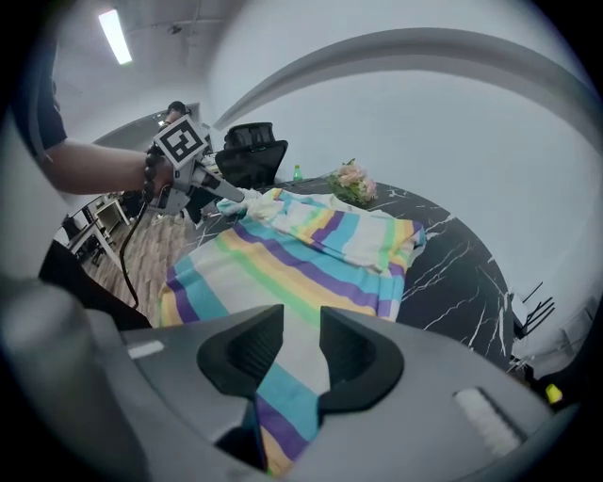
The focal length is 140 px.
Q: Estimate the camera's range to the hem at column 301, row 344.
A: approx. 132 millimetres
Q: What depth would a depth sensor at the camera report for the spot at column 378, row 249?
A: approx. 212 millimetres
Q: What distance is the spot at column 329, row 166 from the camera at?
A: approx. 1021 millimetres
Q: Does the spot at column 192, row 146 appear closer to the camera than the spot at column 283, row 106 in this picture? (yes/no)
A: yes
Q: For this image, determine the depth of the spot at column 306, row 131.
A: approx. 1008 millimetres
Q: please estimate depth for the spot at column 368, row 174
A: approx. 829 millimetres
